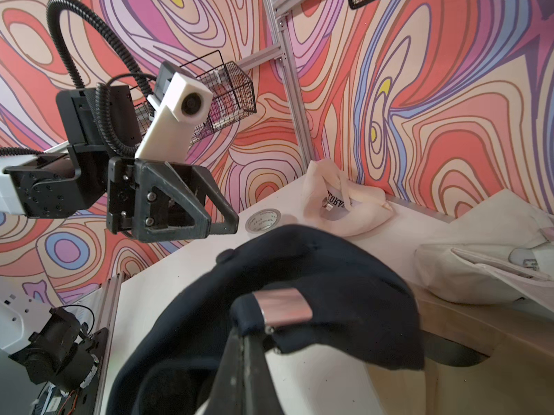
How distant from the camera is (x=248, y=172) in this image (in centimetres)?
78.6

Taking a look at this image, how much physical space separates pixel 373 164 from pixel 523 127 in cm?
28.0

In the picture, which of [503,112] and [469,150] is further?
[469,150]

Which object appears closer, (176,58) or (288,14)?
(176,58)

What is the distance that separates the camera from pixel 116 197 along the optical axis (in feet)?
0.61

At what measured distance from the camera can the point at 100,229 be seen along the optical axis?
618 mm

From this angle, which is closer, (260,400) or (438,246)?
(260,400)

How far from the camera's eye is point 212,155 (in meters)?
0.71

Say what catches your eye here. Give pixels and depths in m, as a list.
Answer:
- metal buckle (284, 309): 0.093 m

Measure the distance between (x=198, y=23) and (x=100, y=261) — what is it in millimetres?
692

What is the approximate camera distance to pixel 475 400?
25.4cm

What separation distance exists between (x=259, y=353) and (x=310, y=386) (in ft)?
1.02

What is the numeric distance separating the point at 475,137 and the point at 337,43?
345mm

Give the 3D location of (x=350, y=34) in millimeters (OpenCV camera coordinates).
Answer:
(156, -354, 535)

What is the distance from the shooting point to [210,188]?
21.9 centimetres

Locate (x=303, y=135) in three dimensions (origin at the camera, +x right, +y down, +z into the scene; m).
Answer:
(0.084, -0.231, 0.817)

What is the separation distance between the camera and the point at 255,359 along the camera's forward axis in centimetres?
7.4

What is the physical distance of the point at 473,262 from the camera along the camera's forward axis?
0.33m
